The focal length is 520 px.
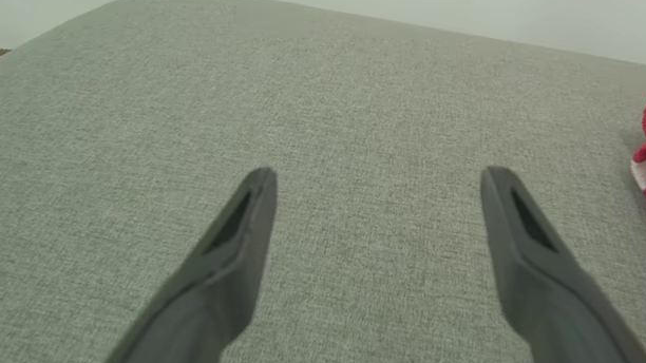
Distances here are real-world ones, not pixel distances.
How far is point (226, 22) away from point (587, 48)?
1.350 ft

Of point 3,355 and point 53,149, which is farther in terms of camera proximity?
point 53,149

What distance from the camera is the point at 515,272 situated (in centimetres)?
7.9

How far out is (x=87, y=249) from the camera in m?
0.215

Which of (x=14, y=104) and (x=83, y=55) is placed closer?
(x=14, y=104)

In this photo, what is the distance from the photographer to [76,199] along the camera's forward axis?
235 mm

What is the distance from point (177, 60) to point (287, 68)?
7.2cm

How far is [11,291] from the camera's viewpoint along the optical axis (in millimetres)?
202

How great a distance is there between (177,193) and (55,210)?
5.1cm

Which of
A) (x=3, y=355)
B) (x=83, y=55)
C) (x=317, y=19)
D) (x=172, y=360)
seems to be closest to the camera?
(x=172, y=360)

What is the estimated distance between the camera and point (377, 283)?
0.670 ft

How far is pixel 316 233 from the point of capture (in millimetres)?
221

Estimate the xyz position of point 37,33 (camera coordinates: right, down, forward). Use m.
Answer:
(-0.381, -0.198, 0.697)

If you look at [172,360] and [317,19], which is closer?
[172,360]

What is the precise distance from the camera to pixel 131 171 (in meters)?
0.249

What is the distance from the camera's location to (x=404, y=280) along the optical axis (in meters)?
0.205

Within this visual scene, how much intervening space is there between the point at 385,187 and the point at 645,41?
0.475 metres

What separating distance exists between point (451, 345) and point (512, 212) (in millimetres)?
114

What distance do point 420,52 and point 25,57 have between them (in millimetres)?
273

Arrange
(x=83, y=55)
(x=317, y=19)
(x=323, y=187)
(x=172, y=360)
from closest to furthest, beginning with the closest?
(x=172, y=360)
(x=323, y=187)
(x=83, y=55)
(x=317, y=19)

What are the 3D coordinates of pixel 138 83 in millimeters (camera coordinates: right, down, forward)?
(-110, -58, 312)

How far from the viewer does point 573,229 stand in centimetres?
22.5

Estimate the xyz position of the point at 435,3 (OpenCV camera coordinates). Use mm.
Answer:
(127, -202, 564)
